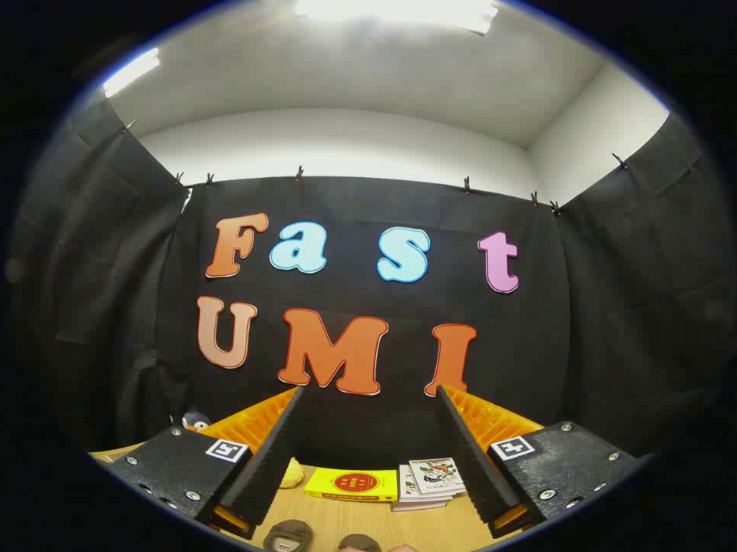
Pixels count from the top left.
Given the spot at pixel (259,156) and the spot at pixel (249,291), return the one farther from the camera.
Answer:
The spot at pixel (259,156).
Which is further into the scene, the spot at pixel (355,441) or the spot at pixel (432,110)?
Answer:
The spot at pixel (432,110).
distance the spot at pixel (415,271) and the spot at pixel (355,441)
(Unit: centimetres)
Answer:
74.2 centimetres.
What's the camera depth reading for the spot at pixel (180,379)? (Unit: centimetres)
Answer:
83.1 centimetres.
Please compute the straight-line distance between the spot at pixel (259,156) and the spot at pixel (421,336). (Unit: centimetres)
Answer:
188.6 centimetres.
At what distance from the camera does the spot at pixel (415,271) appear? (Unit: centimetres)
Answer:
90.1 centimetres.
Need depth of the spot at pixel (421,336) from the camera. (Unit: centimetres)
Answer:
82.0 centimetres.
